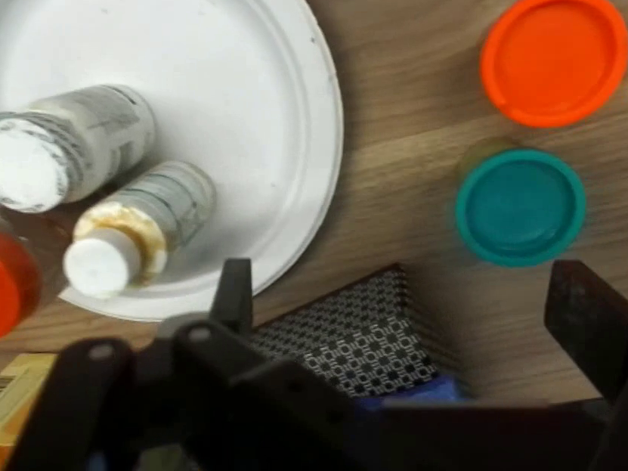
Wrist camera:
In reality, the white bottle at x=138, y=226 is 38 mm wide.
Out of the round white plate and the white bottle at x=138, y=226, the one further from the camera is the round white plate.
